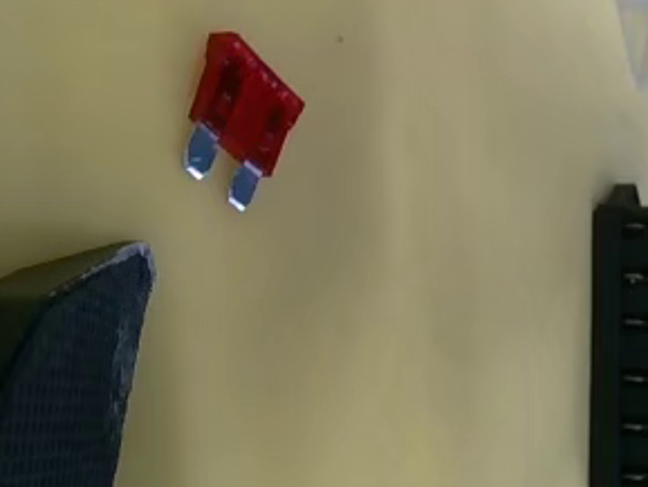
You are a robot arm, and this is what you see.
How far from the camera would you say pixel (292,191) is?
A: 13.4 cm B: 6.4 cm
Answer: A
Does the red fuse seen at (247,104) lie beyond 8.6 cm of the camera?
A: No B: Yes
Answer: B
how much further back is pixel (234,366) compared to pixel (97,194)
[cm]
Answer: 2.0 cm
